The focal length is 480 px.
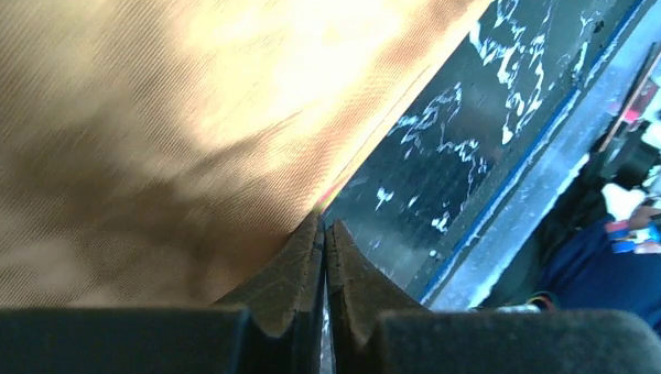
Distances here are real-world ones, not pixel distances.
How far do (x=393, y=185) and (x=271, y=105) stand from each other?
94mm

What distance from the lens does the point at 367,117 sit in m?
0.13

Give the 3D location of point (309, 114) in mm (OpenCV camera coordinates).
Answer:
(-5, -18, 115)

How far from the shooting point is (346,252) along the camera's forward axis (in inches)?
4.27

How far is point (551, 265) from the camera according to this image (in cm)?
105.8

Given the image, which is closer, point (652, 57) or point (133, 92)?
point (133, 92)

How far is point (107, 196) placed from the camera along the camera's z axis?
8.7 cm

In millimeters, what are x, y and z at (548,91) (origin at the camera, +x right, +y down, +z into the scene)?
(137, -60, 297)

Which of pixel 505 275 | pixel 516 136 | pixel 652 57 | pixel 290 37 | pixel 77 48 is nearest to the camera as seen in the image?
pixel 77 48

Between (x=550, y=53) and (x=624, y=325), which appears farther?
(x=550, y=53)

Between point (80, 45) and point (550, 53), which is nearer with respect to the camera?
point (80, 45)

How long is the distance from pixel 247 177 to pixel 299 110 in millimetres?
20

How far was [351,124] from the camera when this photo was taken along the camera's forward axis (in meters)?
0.13

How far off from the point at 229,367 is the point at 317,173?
100 millimetres

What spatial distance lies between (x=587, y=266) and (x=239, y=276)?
3.591ft

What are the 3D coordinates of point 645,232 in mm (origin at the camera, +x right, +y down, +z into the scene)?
(540, 78, 814)

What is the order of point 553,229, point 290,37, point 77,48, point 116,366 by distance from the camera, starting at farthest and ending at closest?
1. point 553,229
2. point 290,37
3. point 77,48
4. point 116,366

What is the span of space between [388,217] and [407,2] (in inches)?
4.26

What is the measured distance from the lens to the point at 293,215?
5.27 inches

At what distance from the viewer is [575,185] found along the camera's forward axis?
1.11 meters

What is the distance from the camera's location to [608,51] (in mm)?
359

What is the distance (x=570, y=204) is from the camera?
1.11 m
